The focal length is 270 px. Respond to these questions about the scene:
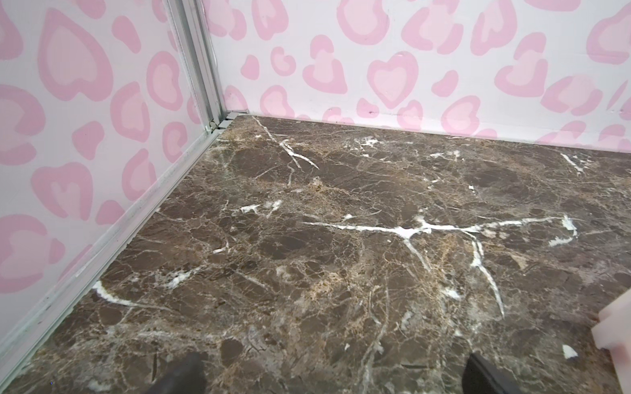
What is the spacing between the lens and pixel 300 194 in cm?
30.9

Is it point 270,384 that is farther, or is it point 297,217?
point 297,217

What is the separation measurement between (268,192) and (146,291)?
14.3 cm

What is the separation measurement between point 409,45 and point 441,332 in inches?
13.78

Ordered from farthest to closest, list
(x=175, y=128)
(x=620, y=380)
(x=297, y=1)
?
(x=175, y=128)
(x=297, y=1)
(x=620, y=380)

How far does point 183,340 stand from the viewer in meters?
0.196

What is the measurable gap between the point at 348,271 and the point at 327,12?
0.332m

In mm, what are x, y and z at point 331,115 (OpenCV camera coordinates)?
(28, -126, 465)

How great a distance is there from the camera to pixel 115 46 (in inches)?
12.91

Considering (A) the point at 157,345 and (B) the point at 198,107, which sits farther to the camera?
(B) the point at 198,107

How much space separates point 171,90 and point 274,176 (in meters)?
0.209

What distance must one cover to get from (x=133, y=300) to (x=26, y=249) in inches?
5.09

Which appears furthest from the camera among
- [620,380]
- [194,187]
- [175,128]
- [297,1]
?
[175,128]

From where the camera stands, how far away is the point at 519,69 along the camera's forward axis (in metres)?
0.368

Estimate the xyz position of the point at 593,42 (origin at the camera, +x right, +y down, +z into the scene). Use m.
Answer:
(0.352, -0.182, 0.334)

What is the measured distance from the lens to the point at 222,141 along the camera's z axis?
396 millimetres

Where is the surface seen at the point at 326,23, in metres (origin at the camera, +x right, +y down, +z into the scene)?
(0.017, -0.225, 0.393)

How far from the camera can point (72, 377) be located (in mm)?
181

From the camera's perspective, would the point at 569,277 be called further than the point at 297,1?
No

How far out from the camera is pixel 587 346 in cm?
17.9

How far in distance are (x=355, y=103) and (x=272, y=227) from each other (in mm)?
265

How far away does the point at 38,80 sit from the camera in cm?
26.1

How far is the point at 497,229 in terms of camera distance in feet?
0.863
